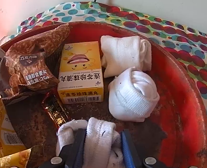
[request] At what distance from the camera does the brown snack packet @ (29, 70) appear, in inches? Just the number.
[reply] 5.0
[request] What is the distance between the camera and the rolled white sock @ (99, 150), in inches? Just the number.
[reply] 3.7
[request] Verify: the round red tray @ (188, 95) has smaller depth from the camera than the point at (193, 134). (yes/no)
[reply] No.
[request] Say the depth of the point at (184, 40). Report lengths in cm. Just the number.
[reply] 26.7
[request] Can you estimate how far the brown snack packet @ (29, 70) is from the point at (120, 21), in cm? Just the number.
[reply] 24.5
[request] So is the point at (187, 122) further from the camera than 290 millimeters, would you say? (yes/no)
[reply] No.
